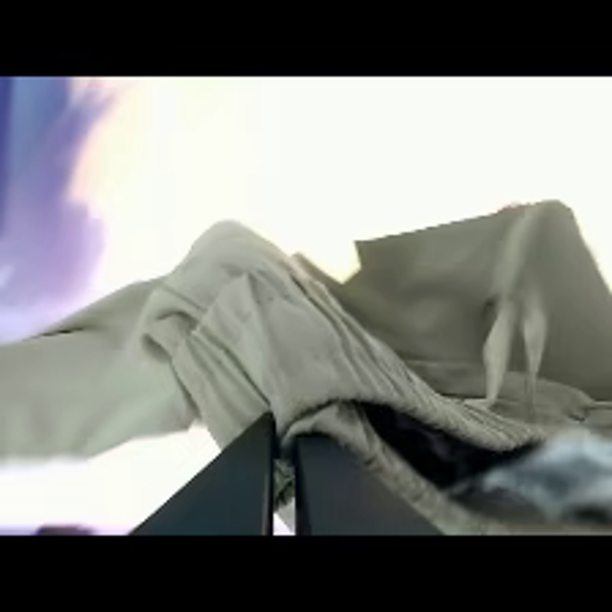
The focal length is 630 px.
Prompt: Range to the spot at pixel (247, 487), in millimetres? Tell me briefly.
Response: 120 mm from the camera.

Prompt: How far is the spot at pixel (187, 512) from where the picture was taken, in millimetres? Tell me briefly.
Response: I'd say 109 mm.

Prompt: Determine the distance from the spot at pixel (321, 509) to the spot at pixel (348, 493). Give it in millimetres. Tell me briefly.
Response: My estimate is 7 mm.

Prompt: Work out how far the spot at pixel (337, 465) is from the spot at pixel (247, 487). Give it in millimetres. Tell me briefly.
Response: Best guess: 21 mm.

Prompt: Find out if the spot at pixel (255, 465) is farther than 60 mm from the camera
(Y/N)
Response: Y

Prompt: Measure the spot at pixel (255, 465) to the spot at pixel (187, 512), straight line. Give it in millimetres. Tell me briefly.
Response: Roughly 24 mm in a straight line.

